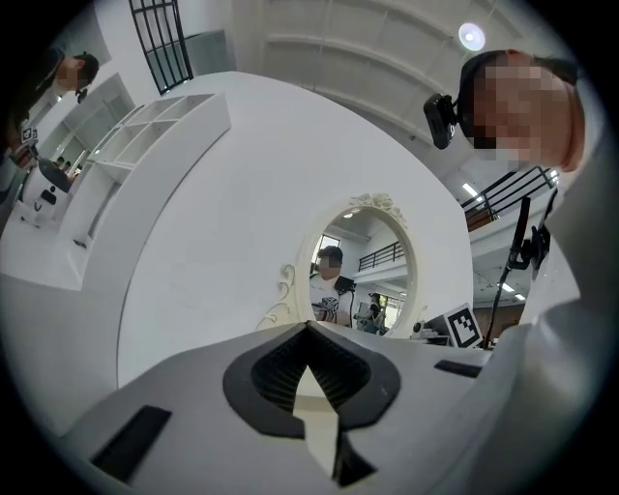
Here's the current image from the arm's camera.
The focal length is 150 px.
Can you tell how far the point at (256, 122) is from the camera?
About 30.7 inches.
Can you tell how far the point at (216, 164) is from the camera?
About 25.0 inches.
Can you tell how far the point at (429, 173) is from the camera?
About 35.0 inches.
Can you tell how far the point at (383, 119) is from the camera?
About 127.0 inches.
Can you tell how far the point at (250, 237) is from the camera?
About 21.4 inches.
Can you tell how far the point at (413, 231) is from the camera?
About 23.9 inches.
